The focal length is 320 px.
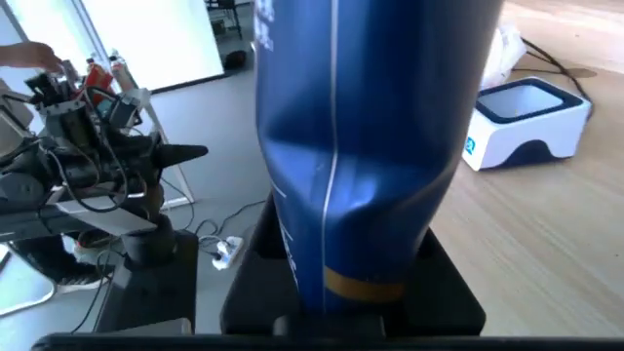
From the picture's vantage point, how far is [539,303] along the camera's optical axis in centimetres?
22.8

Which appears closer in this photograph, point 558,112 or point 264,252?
point 264,252

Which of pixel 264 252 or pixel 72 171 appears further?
pixel 72 171

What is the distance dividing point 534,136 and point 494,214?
0.348 feet

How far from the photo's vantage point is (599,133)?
37.2 cm

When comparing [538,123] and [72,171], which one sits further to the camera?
[72,171]

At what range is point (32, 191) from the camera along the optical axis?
1.351 feet

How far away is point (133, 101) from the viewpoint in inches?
16.17

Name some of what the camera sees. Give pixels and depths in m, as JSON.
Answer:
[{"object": "scanner", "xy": [527, 123], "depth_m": 0.325}, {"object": "tube", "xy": [370, 146], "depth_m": 0.048}]

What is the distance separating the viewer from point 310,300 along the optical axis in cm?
6.6

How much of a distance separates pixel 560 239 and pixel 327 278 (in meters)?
0.291

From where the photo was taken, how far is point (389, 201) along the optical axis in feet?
0.169

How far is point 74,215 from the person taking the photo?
1.434 feet

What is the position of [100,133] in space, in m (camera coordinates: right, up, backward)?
(-0.270, 0.056, -0.413)

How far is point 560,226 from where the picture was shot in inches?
10.78

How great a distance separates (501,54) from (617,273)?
0.373m

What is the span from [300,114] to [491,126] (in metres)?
0.343

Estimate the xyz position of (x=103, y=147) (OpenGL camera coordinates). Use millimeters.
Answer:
(-269, 37, -418)
